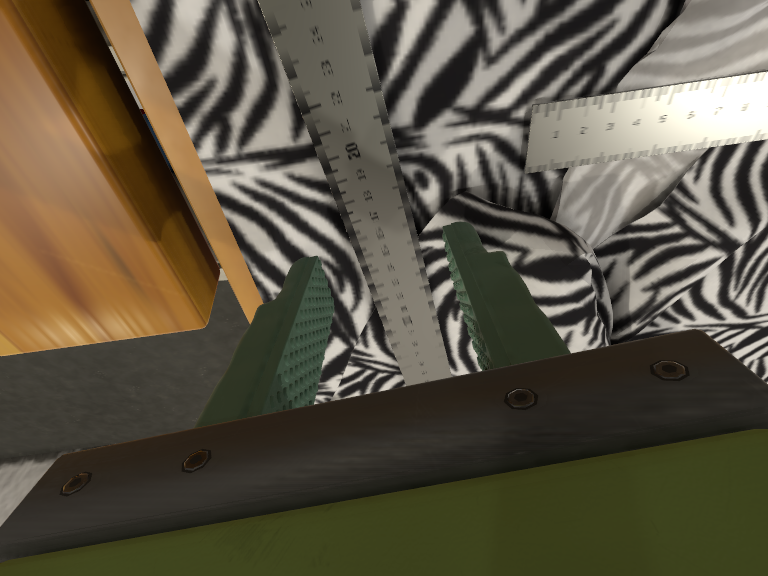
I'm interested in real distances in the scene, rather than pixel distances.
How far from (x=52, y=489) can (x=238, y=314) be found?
1.315 meters

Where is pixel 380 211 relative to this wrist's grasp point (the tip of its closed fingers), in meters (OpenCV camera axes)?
(-0.002, -0.023, 0.003)

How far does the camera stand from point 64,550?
64 millimetres

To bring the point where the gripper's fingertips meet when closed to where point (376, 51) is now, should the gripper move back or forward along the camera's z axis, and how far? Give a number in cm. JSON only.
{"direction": "back", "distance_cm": 3.5}

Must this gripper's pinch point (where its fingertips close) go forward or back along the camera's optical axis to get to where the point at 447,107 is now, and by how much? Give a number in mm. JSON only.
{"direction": "back", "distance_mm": 20}

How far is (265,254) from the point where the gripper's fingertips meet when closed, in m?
0.058

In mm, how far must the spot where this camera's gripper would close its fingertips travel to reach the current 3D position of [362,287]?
43

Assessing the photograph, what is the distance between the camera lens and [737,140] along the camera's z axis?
18.2cm

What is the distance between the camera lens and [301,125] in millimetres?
166

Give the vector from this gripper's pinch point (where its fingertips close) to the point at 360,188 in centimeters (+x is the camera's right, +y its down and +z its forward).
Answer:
(-1.0, -3.0, -0.7)

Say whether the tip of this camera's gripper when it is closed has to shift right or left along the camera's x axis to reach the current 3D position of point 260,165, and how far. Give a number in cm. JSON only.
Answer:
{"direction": "left", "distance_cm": 4.8}

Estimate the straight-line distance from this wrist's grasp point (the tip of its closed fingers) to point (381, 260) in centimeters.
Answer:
2.2

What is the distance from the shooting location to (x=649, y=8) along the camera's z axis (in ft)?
0.485

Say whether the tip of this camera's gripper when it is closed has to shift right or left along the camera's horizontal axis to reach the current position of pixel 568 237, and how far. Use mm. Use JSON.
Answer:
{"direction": "right", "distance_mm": 70}

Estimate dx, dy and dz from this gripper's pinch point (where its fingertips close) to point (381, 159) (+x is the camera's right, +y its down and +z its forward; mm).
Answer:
(-2, -40, -13)

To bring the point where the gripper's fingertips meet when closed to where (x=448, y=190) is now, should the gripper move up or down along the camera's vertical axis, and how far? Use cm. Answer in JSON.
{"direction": "up", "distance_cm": 3.2}

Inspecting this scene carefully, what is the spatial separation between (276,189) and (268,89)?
3.9 centimetres

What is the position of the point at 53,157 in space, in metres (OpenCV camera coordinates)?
(-0.108, -0.043, 0.151)

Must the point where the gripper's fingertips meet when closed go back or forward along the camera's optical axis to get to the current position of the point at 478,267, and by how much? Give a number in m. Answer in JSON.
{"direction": "back", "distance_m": 0.051}

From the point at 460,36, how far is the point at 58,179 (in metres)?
0.142
